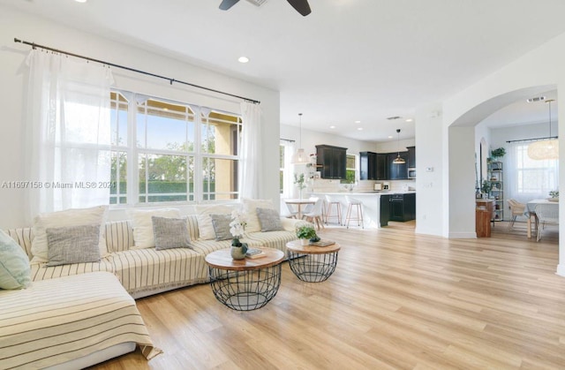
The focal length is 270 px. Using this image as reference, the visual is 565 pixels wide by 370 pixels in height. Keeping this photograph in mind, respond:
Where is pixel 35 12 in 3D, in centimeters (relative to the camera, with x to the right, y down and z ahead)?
(-264, -184, 287)

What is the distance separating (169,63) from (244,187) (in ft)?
7.17

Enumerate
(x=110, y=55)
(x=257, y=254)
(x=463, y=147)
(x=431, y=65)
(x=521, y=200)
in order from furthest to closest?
(x=521, y=200), (x=463, y=147), (x=431, y=65), (x=110, y=55), (x=257, y=254)

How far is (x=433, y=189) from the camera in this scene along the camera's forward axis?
612 cm

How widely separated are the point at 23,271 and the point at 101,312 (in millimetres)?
797

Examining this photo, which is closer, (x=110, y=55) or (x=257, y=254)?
(x=257, y=254)

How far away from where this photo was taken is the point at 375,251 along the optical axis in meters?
4.77

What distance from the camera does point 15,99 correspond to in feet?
9.18

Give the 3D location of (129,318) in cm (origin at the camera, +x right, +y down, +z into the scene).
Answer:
(-107, 93, 187)

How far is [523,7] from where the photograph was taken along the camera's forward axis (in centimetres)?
276

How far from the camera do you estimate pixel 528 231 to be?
19.0 ft

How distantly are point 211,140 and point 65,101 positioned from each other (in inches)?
75.6

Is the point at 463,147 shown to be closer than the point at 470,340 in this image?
No

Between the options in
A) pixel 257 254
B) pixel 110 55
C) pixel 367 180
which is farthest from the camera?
pixel 367 180

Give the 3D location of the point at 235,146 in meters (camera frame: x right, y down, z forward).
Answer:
(-0.84, -0.69, 4.75)

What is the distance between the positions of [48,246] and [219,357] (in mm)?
2024

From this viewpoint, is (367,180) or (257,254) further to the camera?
(367,180)

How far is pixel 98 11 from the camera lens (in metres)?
2.81

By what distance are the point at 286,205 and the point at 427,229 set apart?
3494mm

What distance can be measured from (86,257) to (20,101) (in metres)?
1.81

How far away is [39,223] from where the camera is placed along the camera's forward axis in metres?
2.62

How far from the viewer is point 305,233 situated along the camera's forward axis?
318 centimetres

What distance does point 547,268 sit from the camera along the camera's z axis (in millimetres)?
3717
